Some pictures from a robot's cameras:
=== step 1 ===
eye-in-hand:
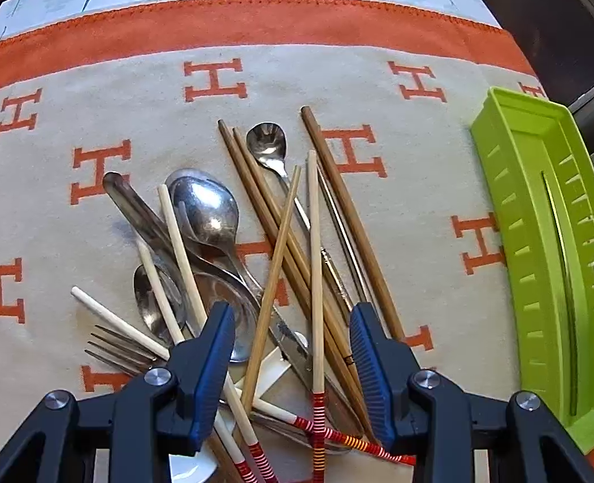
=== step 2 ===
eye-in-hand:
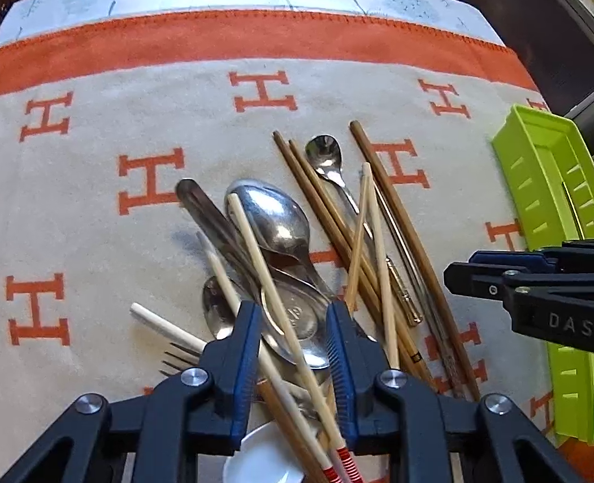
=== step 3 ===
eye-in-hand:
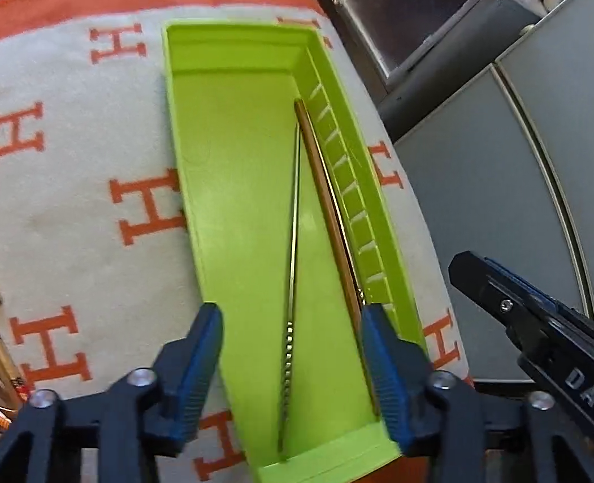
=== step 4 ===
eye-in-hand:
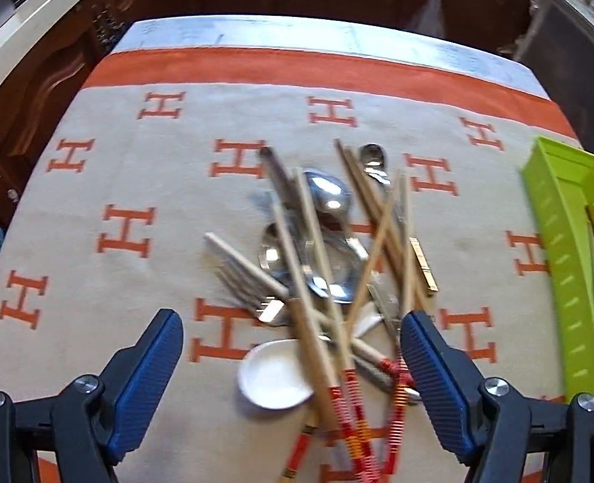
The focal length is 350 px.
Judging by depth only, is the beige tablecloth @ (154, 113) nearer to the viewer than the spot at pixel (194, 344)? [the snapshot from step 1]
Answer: no
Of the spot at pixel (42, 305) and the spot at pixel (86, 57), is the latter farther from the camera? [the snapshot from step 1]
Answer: yes
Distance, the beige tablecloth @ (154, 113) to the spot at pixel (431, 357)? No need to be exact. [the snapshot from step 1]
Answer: about 25 cm
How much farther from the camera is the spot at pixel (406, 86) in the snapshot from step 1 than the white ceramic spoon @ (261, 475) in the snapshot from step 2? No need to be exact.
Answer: 12 cm
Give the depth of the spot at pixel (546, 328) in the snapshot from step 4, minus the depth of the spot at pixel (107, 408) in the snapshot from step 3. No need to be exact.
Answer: 17 cm
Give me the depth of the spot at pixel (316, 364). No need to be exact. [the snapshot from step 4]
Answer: about 20 cm
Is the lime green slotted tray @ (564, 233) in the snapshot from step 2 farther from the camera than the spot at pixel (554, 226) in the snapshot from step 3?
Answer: no
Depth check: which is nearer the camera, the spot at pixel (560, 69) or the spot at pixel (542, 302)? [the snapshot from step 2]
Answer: the spot at pixel (542, 302)
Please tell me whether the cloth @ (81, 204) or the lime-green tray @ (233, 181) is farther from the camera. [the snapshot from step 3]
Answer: the lime-green tray
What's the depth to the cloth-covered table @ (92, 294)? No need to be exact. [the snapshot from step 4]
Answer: about 22 cm
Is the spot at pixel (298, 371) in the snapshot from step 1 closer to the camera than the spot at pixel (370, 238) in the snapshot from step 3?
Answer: yes
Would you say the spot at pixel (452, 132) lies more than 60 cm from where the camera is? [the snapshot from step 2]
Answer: no
